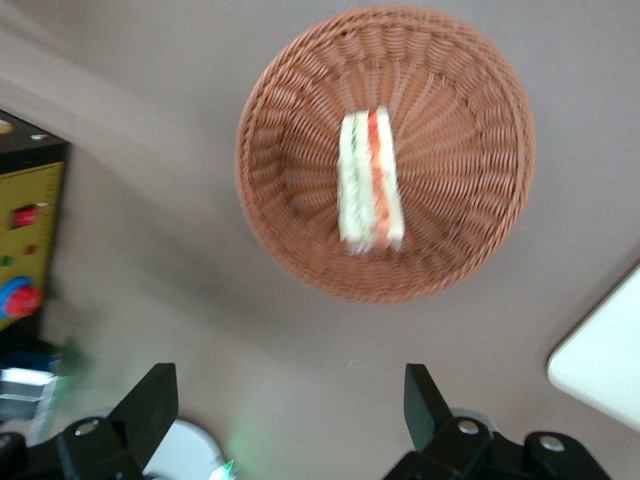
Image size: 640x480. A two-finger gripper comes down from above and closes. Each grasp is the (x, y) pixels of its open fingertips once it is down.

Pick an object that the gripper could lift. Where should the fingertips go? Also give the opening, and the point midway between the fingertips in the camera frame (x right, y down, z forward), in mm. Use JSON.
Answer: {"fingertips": [[326, 205], [419, 199]], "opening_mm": 83, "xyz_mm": [44, -38, 348]}

